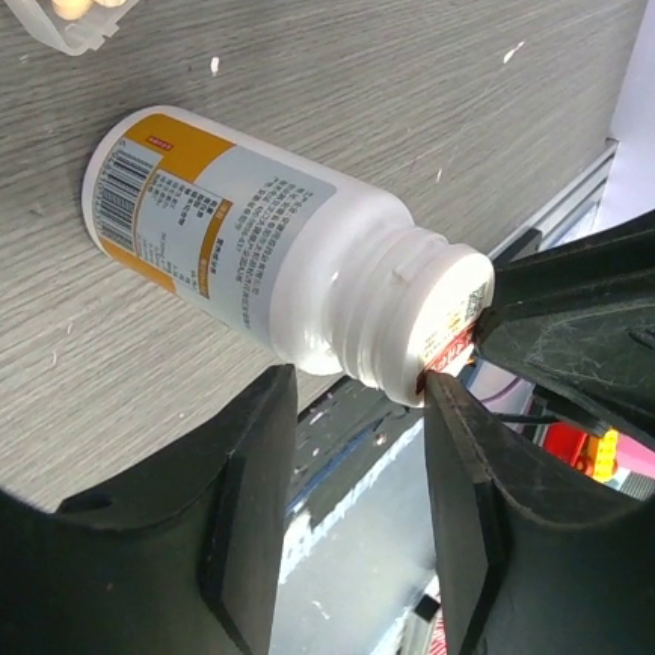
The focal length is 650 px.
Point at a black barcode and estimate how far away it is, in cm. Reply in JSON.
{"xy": [126, 172], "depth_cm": 16.6}
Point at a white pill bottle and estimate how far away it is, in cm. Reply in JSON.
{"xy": [258, 233], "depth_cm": 14.4}
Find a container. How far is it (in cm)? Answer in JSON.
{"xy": [82, 35], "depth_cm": 14.2}
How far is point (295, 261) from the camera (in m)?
0.14
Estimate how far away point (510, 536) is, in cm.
6.1
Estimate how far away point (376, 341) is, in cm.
13.5
